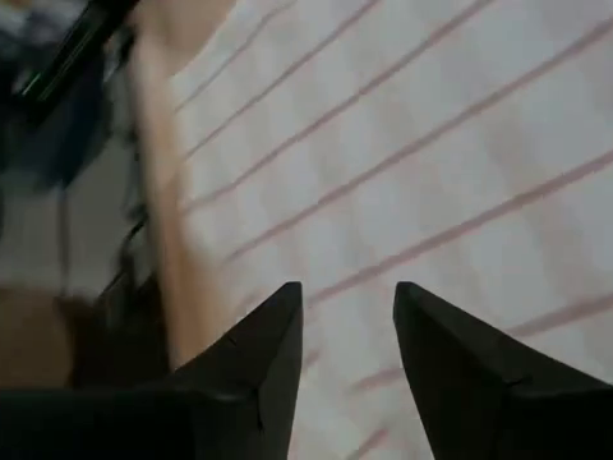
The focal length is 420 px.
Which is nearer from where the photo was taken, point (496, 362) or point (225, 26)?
point (496, 362)

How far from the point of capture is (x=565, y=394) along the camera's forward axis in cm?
4.6

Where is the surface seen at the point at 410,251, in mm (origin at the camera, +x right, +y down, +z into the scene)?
(66, 13, 261)

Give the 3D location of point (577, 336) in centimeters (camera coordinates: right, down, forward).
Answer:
(13.3, 5.2, 19.6)

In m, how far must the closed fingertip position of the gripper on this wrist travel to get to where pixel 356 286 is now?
0.17

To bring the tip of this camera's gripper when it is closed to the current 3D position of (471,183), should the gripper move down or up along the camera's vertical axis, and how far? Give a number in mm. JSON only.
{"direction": "up", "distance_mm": 47}

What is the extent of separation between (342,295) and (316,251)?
0.04m

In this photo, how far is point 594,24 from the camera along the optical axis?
0.710 ft

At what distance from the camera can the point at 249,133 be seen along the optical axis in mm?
387

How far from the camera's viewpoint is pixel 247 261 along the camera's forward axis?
358 millimetres

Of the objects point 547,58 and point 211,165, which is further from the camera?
point 211,165

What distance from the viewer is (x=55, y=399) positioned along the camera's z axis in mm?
34

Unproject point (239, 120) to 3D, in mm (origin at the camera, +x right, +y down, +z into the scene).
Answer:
(-65, -105, 401)

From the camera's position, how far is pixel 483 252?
0.23 metres

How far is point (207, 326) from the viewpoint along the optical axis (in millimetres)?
375

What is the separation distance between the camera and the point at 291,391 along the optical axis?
0.08 metres

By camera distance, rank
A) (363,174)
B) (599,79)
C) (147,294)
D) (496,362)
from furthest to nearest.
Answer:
(147,294) → (363,174) → (599,79) → (496,362)

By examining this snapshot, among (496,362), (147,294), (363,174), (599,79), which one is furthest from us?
(147,294)

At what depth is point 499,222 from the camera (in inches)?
9.04

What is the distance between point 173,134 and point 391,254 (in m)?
0.32

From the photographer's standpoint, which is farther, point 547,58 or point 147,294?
point 147,294

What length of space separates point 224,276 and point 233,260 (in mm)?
18

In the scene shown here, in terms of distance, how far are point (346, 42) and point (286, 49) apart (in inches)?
2.74

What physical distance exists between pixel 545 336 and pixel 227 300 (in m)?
0.25

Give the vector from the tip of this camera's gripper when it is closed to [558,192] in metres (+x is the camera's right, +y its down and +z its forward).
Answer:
(0.120, -0.039, 0.105)

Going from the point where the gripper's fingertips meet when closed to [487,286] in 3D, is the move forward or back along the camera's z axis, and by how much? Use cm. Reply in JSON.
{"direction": "forward", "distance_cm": 11.9}

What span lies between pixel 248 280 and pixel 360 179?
131 mm
